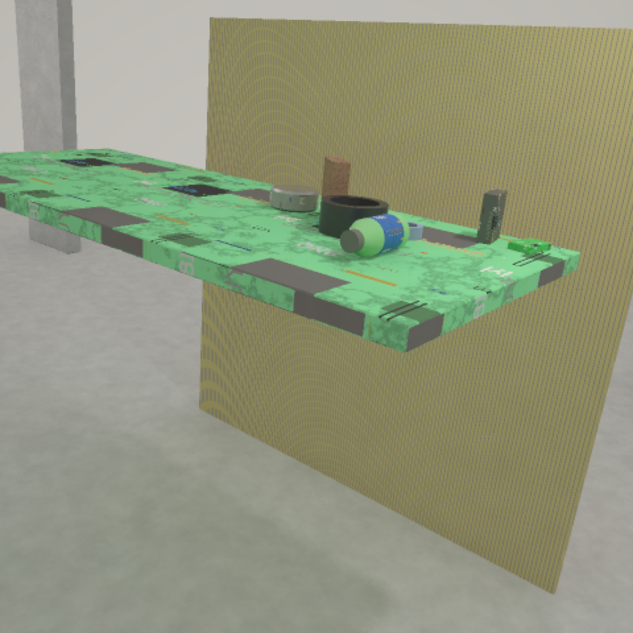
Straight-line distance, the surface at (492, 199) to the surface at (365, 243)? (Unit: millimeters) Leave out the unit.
256
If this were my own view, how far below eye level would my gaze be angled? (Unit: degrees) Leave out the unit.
20
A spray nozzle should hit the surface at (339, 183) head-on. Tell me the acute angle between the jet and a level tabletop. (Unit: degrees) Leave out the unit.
0
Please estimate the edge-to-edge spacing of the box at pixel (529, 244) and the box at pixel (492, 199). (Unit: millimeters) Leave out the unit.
26
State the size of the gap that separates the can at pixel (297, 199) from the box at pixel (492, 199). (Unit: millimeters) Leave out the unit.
283
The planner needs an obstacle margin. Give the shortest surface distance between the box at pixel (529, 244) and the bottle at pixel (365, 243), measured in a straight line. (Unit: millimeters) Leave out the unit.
176
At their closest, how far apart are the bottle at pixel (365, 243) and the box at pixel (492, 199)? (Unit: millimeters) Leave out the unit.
154
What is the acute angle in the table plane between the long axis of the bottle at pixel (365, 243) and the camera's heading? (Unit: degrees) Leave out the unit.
36
